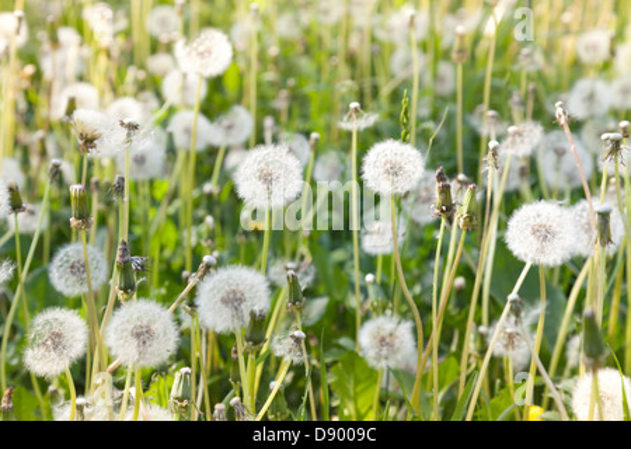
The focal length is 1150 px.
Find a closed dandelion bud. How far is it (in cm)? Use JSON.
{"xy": [125, 274], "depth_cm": 65.8}
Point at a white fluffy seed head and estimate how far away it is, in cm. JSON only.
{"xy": [541, 233], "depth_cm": 69.2}
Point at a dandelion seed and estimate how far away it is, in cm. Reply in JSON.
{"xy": [230, 298], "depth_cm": 68.9}
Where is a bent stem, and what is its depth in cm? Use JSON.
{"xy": [412, 307], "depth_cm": 69.0}
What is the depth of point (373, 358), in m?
0.774
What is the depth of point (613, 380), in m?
0.698
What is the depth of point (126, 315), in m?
0.663
